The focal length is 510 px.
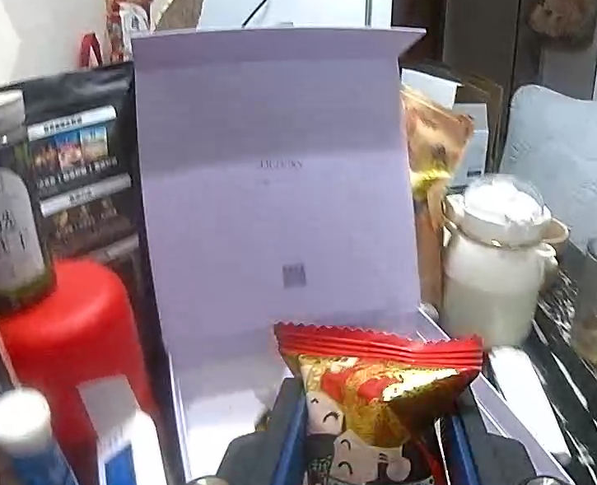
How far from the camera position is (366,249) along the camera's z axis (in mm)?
418

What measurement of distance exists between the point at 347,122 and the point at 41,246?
0.258 meters

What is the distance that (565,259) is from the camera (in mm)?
627

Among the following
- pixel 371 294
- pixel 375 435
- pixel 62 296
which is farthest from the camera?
pixel 371 294

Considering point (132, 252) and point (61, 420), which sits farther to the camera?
point (132, 252)

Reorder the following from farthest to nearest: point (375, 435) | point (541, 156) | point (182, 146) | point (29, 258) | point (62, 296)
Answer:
point (541, 156)
point (182, 146)
point (62, 296)
point (29, 258)
point (375, 435)

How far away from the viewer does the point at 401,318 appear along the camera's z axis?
0.432 m

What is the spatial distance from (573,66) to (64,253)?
2.318 metres

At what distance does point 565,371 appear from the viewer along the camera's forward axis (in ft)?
1.397

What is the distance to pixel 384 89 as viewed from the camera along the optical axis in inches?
16.38

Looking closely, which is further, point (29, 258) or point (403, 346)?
point (29, 258)

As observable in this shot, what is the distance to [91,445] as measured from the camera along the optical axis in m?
0.273

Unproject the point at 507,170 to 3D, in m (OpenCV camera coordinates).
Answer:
(0.409, -0.147, 0.932)

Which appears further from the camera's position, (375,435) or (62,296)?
(62,296)

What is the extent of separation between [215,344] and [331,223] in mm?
135

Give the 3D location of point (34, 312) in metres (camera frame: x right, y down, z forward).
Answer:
(-0.154, 0.038, 0.263)

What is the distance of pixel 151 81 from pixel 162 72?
12 mm

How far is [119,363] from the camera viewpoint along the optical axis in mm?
279

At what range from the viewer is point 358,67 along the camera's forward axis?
0.409 metres

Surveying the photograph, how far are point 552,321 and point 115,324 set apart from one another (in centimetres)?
44.4

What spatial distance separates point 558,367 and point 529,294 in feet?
0.283

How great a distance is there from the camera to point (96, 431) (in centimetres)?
27.3

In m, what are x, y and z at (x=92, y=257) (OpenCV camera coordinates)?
(-0.156, 0.010, 0.360)
